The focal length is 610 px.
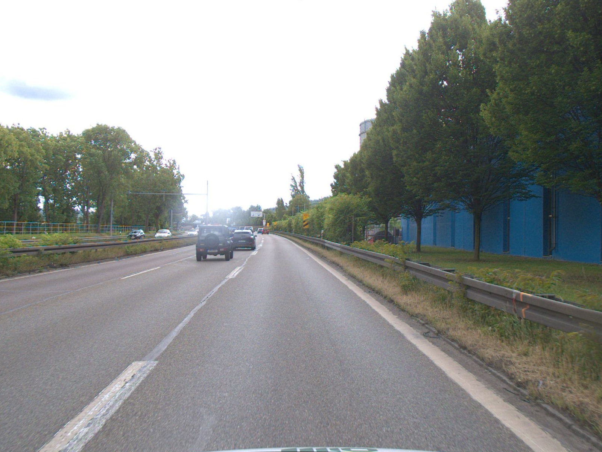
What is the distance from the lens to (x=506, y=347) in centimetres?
719

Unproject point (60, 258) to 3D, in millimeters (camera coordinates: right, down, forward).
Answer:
(-9804, 1269, 24731)

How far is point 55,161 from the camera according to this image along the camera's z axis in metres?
74.7

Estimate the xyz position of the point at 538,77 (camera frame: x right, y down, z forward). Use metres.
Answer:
(7.23, -4.29, 18.48)

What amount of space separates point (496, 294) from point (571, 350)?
5.85 feet

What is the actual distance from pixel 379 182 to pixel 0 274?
95.3 feet

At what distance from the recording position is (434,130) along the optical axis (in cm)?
3465

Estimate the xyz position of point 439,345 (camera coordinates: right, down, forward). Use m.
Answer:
(1.81, 1.49, 7.95)

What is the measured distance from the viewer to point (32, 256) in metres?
23.4

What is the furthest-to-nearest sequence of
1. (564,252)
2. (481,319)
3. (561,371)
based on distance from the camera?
(564,252)
(481,319)
(561,371)

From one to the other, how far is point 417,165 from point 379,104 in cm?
1413

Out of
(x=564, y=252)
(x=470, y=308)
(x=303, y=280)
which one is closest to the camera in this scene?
(x=470, y=308)

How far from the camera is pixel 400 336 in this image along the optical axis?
8.67 metres

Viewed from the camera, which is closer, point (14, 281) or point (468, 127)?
point (14, 281)

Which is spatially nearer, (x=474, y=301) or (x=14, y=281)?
(x=474, y=301)

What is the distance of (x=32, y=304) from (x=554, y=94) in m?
14.9

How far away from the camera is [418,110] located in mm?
29717

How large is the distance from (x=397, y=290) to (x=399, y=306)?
4.86 ft

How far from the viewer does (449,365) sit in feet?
22.7

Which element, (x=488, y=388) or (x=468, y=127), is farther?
(x=468, y=127)

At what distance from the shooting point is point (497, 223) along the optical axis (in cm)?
4379

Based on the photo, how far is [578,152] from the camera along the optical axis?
1734 centimetres

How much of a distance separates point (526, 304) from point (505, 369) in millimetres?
1302
